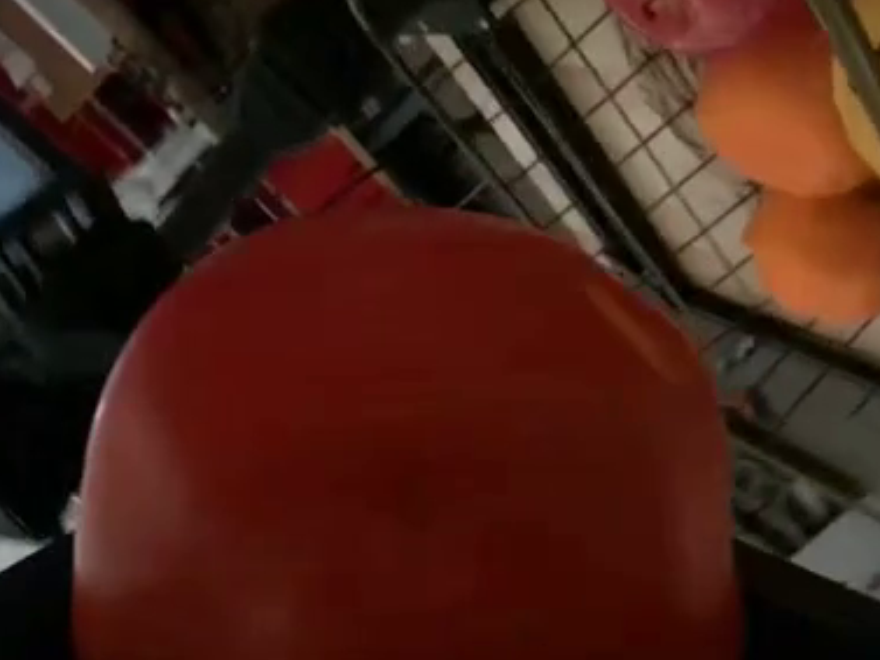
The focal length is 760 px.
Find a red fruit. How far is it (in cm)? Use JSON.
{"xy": [409, 612], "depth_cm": 6.4}
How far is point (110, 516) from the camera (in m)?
0.070
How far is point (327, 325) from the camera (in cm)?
6.8
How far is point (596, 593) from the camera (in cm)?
6.4
